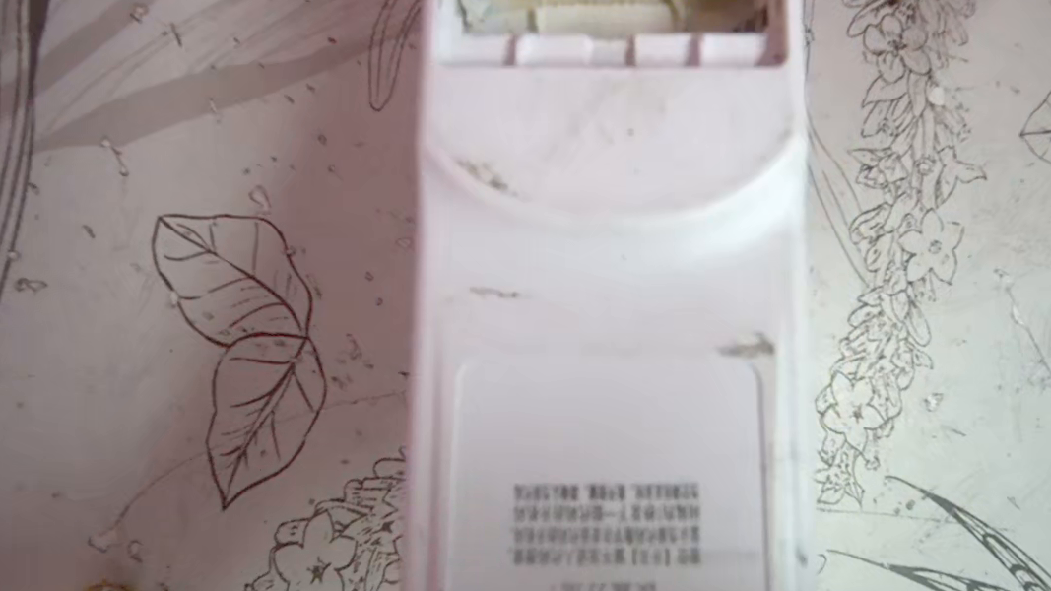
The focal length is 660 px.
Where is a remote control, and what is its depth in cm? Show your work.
Location: (604, 235)
Edge pixels: (412, 347), (808, 347)
Size in the image = 808 - 412 = 396 px
Real size ≈ 5.3 cm
Depth = focal length · real size / size in the image = 660 · 5.3 / 396 = 8.8 cm
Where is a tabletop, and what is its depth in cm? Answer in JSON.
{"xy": [3, 216], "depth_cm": 15.4}
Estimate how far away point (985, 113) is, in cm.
20.4
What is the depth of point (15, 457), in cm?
15.0
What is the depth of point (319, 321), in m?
0.16
